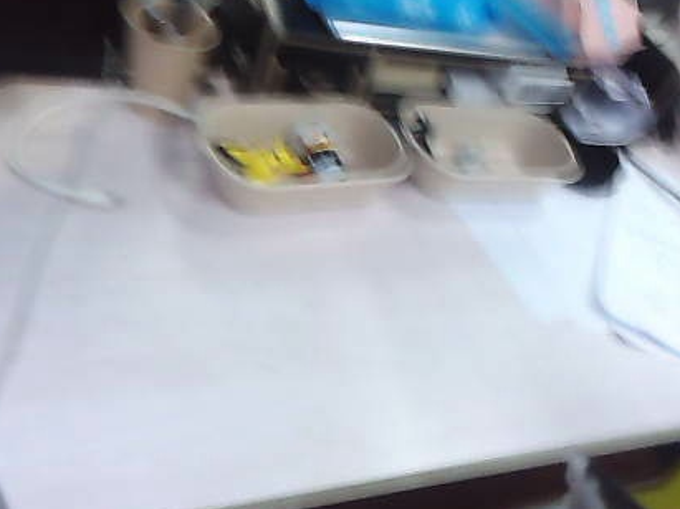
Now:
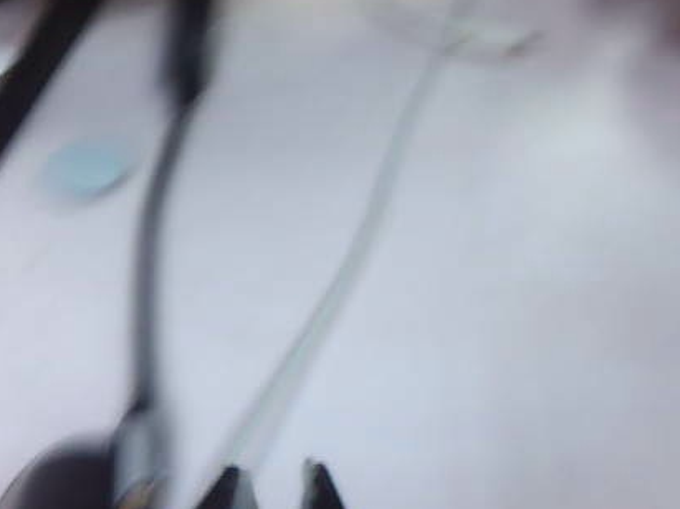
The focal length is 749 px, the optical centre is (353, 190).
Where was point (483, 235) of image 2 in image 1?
[83, 332]
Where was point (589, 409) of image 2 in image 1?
[132, 419]
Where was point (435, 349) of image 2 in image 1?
[54, 401]
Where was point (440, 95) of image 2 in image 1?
[59, 238]
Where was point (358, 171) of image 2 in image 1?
[6, 297]
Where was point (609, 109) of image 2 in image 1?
[162, 242]
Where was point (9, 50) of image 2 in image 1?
out of view
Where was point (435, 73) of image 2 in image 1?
[56, 222]
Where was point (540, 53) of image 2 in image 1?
[124, 203]
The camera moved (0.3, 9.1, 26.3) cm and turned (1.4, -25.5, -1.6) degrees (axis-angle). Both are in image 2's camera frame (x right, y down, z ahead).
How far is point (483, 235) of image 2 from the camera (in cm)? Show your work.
In image 1: (83, 332)
Lens distortion: small
With the camera's turn undone = (83, 332) rotated by (-1.4, 25.5, 1.6) degrees = (423, 340)
Shift in y = 340 - 235 = 105 px
Pixels from centre = 340 - 190 = 150 px
Depth = (focal length * move down - pixels from centre * move ahead) / shift = (749 * 9.1 - 150 * 26.3) / 105 = (6815.9 - 3945) / 105 = 2870.9 / 105 = 27.3 cm
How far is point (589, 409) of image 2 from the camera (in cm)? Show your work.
In image 1: (132, 419)
Lens distortion: small
With the camera's turn undone = (132, 419) rotated by (-1.4, 25.5, 1.6) degrees = (466, 431)
Shift in x = 466 - 589 = -123 px
Pixels from centre = 466 - 353 = 113 px
Depth = (focal length * move right - pixels from centre * move ahead) / shift = (749 * 0.3 - 113 * 26.3) / (-123) = (224.7 - 2971.9) / (-123) = -2747.2 / (-123) = 22.3 cm
